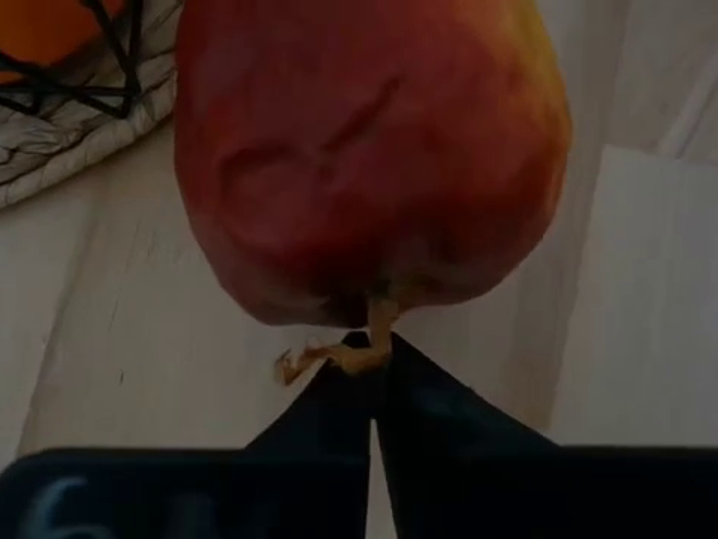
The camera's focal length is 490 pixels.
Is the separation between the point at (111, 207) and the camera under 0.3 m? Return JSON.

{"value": true}

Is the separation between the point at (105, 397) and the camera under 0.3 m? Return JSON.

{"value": true}

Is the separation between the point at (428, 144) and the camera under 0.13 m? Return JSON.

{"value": true}

